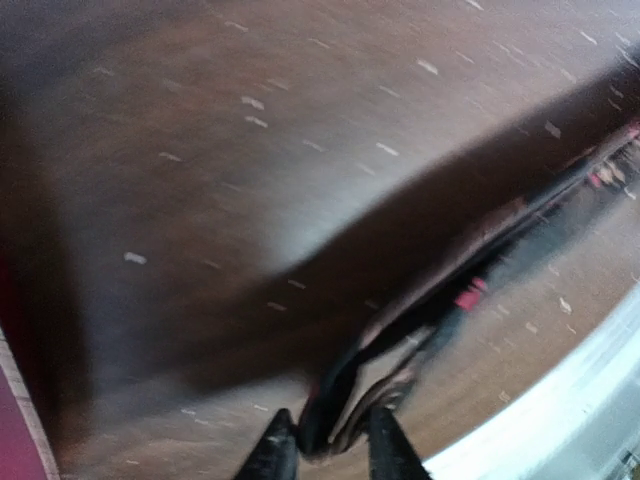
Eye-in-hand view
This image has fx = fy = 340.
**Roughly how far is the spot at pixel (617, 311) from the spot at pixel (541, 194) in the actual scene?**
roughly 16.1 centimetres

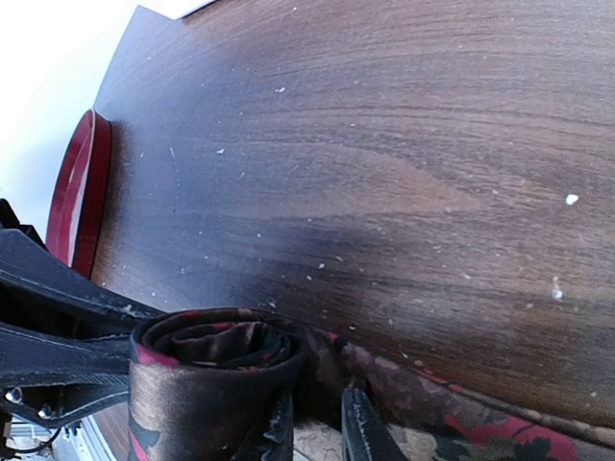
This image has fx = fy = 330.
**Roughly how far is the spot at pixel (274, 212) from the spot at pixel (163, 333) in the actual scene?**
roughly 6.9 centimetres

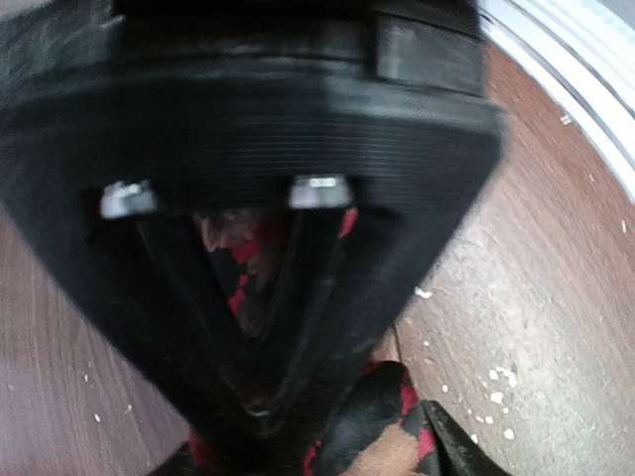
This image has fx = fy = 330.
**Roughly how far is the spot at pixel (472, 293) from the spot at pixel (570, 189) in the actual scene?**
roughly 6.6 centimetres

